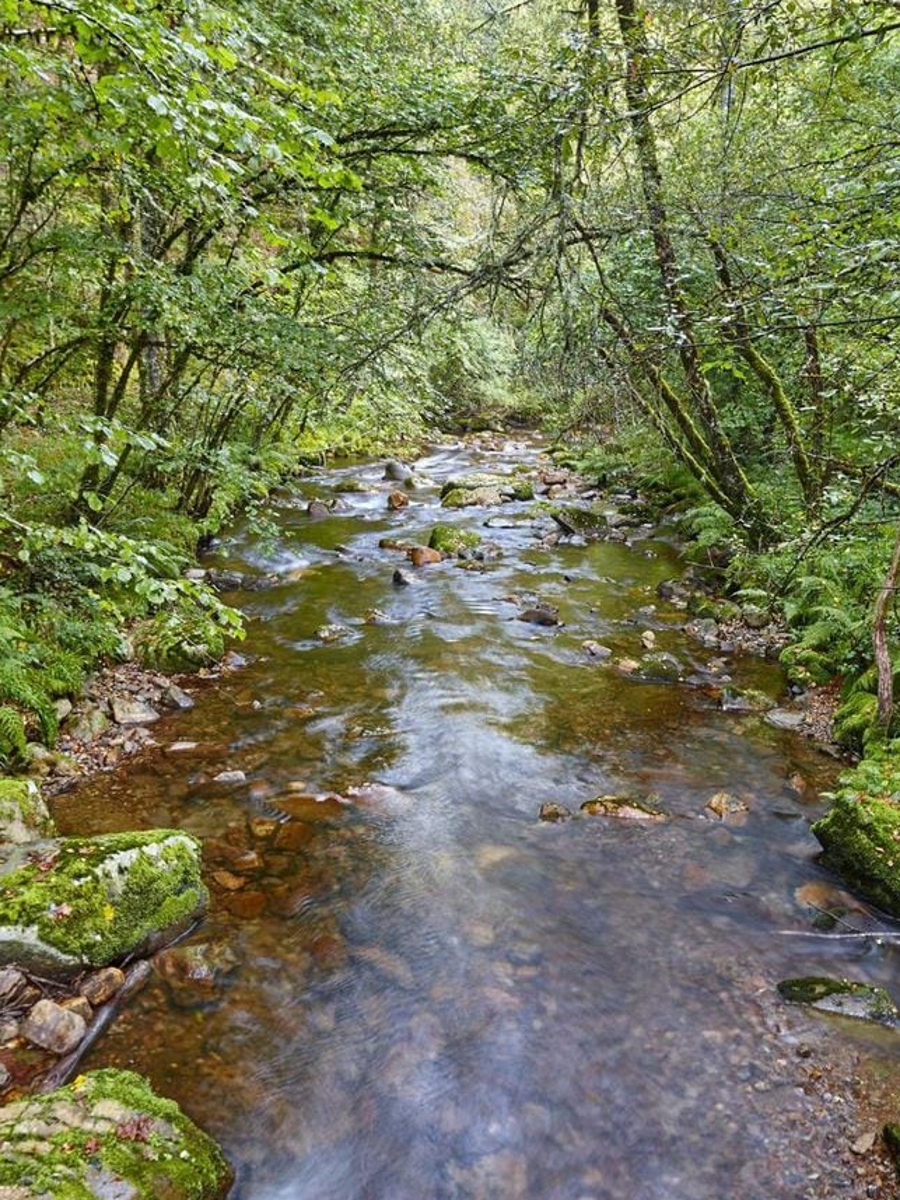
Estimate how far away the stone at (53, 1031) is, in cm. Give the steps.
Endpoints: (27, 1014), (80, 1042)
Physical size ≈ 32.3 cm
Apparent size = √((80 - 27)² + (1042 - 1014)²) = 60 px
Focal length ≈ 790 px
Distance from the camera = focal length · physical size / apparent size = 790 · 32.3 / 60 = 425.3 cm
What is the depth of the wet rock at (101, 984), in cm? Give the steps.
Endpoints: (120, 968), (88, 1002)
Physical size ≈ 27.1 cm
Apparent size = √((120 - 88)² + (1002 - 968)²) = 47 px
Distance from the camera = focal length · physical size / apparent size = 790 · 27.1 / 47 = 455.5 cm
